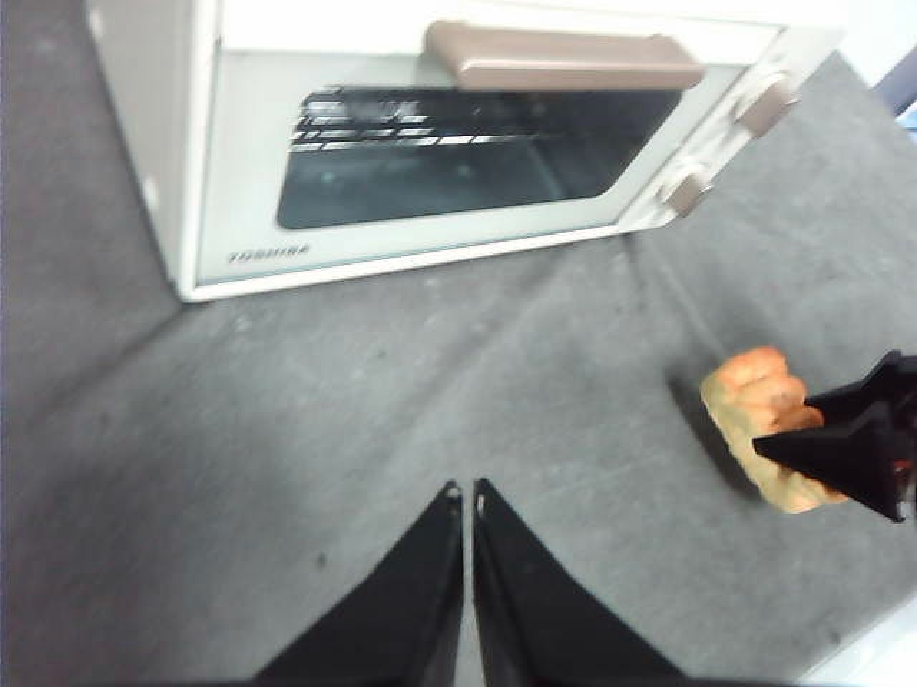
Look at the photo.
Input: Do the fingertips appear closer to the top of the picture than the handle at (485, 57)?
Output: No
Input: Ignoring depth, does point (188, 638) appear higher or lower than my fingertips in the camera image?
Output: Lower
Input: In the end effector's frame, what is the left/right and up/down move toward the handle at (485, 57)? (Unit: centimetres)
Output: 1 centimeter to the right / 9 centimeters up
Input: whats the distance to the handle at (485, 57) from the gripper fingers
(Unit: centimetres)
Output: About 17 centimeters
